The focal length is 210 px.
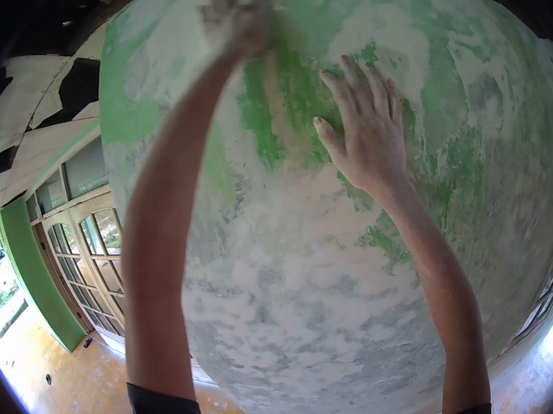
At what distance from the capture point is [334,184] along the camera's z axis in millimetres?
273

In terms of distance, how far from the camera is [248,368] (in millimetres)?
439

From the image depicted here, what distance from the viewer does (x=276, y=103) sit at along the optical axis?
9.79 inches

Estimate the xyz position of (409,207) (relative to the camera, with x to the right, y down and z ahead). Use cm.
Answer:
(15.2, -0.1, 20.9)

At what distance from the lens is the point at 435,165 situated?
0.243 m

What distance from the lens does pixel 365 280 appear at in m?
0.312

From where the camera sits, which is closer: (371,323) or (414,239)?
(414,239)

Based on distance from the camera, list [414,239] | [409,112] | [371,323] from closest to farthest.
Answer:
[414,239] < [409,112] < [371,323]

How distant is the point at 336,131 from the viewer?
25.1cm

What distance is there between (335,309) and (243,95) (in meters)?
0.372

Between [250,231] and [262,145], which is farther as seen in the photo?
[250,231]

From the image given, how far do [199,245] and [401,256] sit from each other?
1.077 ft

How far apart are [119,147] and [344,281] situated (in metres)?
0.455

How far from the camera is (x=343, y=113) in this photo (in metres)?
0.223

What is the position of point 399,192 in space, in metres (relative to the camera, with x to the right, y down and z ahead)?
(0.141, -0.018, 0.215)

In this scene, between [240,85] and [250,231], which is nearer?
[240,85]

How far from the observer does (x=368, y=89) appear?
0.715ft

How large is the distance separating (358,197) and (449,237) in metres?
0.195

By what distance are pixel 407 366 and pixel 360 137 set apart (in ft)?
2.058

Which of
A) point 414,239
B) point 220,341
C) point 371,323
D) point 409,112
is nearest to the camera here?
point 414,239

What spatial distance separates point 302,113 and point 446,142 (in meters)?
0.219

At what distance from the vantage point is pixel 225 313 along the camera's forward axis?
0.371 meters

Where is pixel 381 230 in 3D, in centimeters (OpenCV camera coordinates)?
(15.4, 3.3, 28.5)
